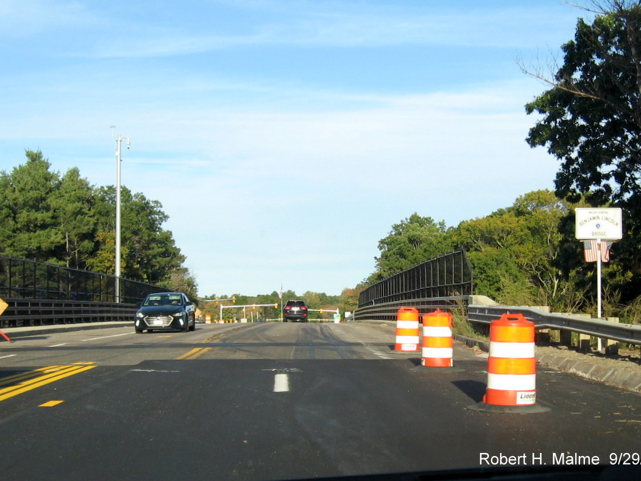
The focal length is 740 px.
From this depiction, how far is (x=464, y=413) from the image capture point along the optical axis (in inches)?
324

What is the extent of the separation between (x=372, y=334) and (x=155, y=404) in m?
16.7

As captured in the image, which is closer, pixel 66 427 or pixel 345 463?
pixel 345 463

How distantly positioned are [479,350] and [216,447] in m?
11.3

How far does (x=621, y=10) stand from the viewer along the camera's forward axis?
2270cm

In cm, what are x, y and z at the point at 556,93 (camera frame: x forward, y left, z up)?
(2659, -836, 522)

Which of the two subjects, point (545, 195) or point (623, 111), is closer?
point (623, 111)

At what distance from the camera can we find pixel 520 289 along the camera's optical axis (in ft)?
68.6

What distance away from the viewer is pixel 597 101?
25.7 metres

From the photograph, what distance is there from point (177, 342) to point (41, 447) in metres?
13.6

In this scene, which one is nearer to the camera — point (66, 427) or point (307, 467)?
point (307, 467)

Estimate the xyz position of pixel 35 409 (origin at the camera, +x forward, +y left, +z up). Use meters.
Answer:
(8.48, 3.29, -1.96)

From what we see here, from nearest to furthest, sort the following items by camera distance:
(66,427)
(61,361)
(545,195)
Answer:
(66,427) → (61,361) → (545,195)

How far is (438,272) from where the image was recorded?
2904cm

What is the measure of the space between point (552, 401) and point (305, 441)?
151 inches

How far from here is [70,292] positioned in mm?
34812

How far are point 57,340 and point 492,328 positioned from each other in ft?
55.1

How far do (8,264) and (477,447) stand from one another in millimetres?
24818

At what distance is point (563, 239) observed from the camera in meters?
28.5

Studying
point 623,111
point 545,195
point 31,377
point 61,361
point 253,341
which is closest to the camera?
point 31,377

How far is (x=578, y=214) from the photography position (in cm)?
1535

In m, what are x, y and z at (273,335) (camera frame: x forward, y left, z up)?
(24.29, 1.55, -3.12)

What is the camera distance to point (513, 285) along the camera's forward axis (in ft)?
69.6
